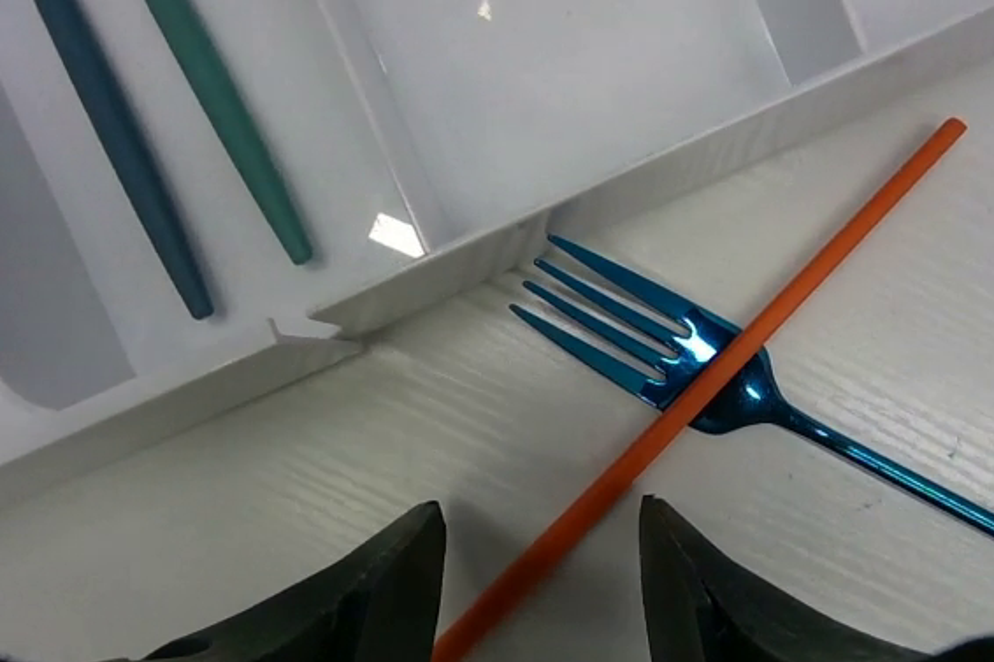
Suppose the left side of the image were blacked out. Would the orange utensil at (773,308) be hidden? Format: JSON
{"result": "no"}
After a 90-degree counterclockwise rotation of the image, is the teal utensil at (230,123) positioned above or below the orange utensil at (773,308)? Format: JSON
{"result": "below"}
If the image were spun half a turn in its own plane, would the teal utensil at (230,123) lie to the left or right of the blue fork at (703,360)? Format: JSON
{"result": "right"}
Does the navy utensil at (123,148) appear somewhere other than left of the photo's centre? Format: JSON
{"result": "no"}
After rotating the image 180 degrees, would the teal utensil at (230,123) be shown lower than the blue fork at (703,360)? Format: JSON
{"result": "yes"}
